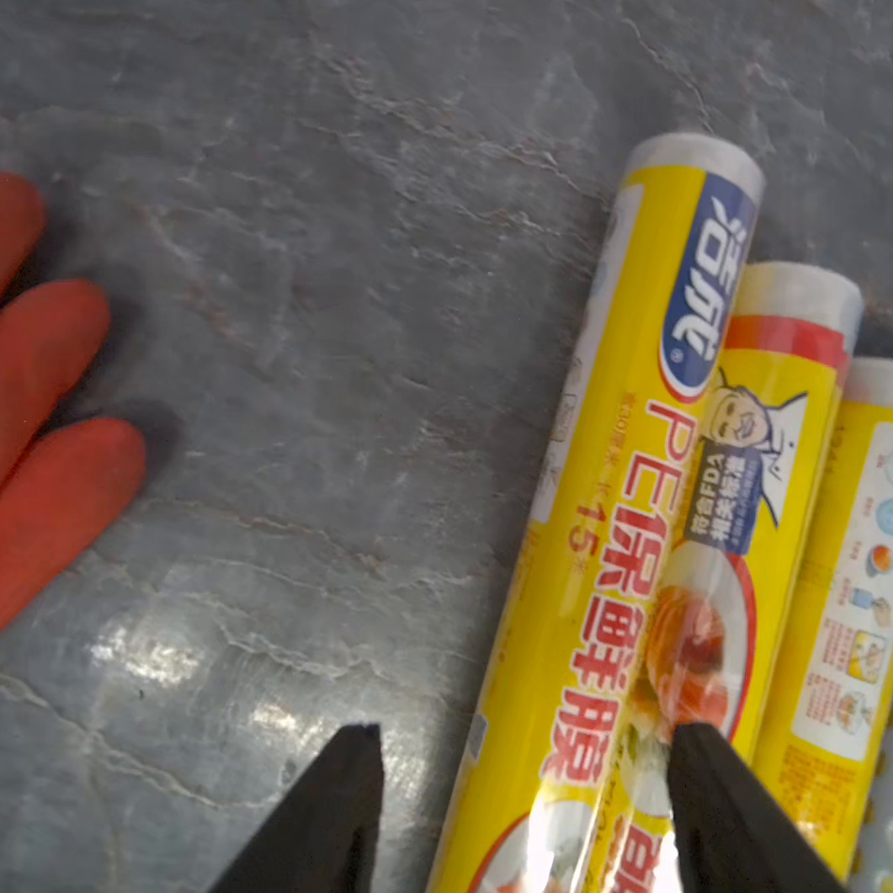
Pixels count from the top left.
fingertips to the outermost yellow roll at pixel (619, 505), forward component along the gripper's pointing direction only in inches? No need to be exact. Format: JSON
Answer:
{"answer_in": 2}
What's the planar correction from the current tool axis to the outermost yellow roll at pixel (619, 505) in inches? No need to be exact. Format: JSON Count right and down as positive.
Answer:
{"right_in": 1, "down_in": 0}
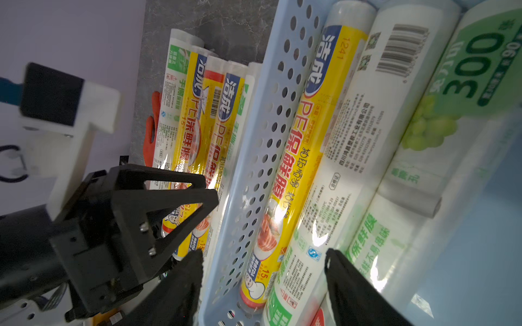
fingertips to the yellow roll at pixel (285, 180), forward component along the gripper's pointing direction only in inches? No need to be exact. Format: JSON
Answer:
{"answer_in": 4}
